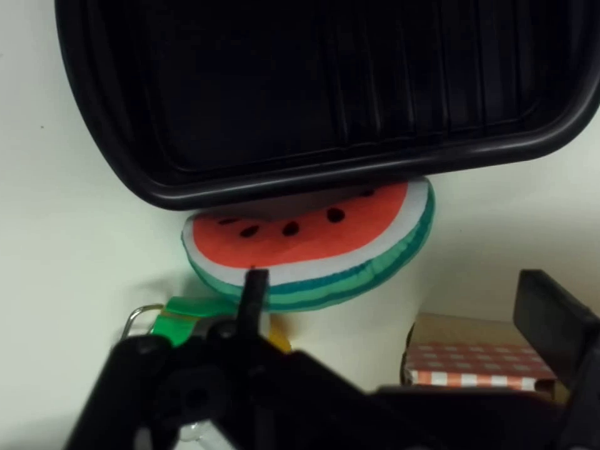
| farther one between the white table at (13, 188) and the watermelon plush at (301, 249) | The white table |
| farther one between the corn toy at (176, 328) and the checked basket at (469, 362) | The corn toy |
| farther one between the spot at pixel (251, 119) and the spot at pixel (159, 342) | The spot at pixel (251, 119) |
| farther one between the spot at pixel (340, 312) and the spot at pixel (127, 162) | The spot at pixel (340, 312) |
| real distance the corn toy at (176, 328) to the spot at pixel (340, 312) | 9.5 centimeters |
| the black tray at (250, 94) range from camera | 24.7 centimeters |
